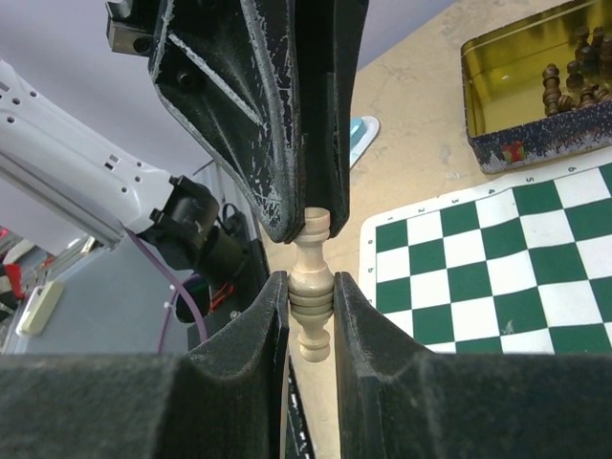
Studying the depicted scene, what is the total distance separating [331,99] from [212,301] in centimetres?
44.7

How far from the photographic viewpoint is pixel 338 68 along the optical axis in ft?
0.43

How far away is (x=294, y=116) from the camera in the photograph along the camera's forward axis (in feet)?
0.40

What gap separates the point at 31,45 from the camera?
0.59 metres

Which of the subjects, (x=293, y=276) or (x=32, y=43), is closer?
(x=293, y=276)

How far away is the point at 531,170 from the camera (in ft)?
1.33

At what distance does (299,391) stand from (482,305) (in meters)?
0.19

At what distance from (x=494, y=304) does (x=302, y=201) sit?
0.937 ft

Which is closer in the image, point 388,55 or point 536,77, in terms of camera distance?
point 536,77

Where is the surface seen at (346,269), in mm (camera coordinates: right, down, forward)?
(46, 45, 466)

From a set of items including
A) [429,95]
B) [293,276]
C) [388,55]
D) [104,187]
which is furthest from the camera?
[388,55]

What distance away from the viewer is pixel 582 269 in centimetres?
32.6

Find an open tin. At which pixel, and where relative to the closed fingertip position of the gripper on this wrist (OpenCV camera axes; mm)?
(563,143), offset (240, -98, 233)

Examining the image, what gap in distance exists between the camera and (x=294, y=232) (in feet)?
0.42

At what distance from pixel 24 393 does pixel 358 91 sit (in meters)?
0.68

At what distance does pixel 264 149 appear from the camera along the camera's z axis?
127 mm

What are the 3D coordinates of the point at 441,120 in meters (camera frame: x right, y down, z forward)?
(0.170, -0.136, 0.518)

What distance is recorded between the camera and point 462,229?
41.0cm
